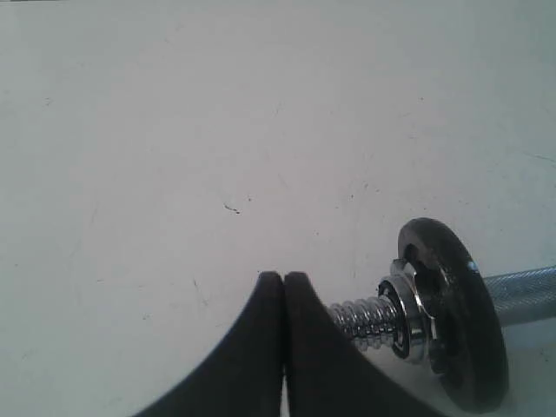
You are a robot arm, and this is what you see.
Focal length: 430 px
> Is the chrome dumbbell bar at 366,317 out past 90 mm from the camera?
Yes.
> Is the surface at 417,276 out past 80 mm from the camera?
Yes.
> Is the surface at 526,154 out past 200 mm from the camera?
Yes.
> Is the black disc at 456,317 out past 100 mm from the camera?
Yes.
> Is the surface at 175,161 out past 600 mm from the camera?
No.
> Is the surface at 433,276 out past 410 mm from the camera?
No.
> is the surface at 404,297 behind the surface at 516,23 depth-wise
No.
